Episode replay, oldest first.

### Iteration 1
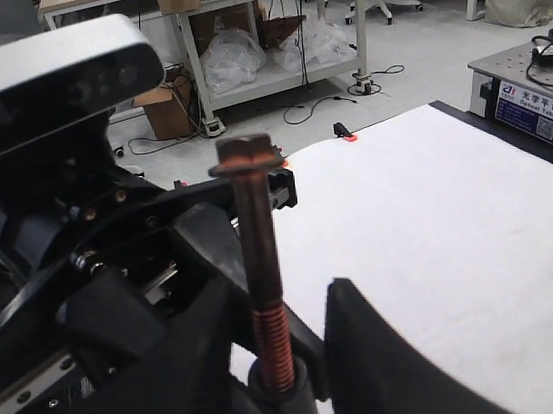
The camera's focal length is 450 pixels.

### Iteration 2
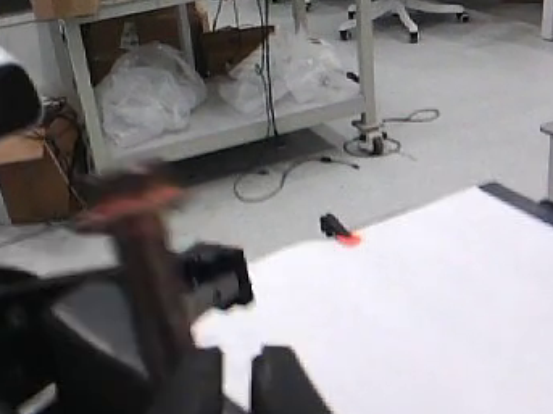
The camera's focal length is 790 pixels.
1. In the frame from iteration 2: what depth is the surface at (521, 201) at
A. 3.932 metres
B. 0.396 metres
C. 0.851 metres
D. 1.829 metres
C.
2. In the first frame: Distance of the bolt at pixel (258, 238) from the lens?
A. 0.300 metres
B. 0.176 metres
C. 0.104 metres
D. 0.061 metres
C.
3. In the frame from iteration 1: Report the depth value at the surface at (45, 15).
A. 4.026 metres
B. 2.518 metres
B.
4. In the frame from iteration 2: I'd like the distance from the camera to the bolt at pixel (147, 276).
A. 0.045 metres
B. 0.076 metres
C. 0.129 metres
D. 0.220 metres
C.
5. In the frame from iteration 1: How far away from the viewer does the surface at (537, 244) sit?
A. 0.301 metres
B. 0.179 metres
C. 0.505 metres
C.
